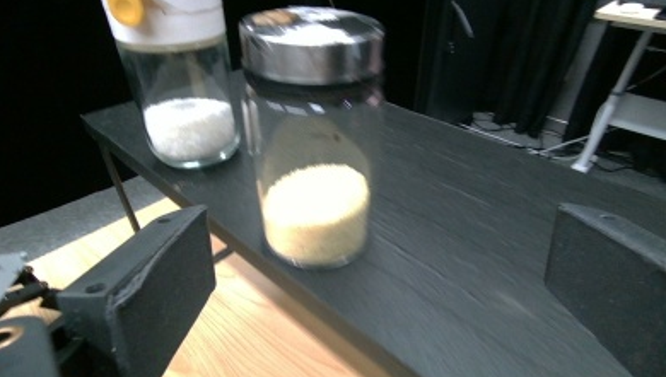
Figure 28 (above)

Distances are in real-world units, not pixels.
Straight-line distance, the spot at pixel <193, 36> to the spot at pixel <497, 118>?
1.851 m
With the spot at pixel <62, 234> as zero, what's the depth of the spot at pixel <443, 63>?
0.174 m
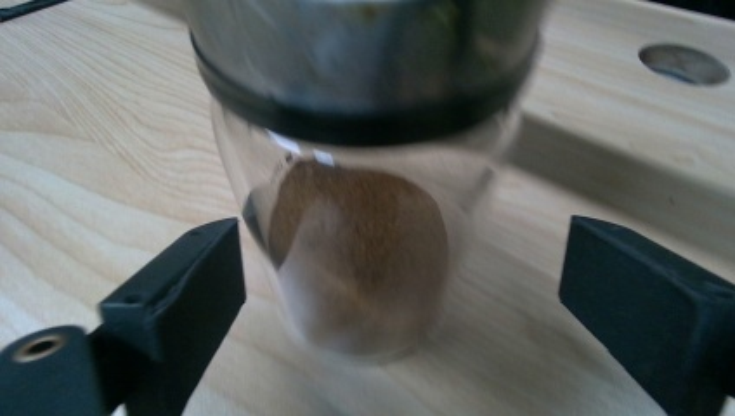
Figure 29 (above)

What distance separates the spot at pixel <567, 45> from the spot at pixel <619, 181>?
0.116 m
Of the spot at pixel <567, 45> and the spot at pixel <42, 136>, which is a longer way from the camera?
the spot at pixel <567, 45>
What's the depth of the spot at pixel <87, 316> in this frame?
0.105 m
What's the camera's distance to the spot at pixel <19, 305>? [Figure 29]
0.111 m
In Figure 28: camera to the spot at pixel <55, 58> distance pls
1.030 m
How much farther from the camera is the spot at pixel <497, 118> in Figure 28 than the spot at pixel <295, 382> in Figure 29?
1.748 m
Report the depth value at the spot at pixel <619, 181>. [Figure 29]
0.151 m
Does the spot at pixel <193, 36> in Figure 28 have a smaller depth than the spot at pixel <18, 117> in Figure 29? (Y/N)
N
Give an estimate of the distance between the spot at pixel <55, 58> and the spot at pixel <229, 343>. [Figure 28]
1.076 m
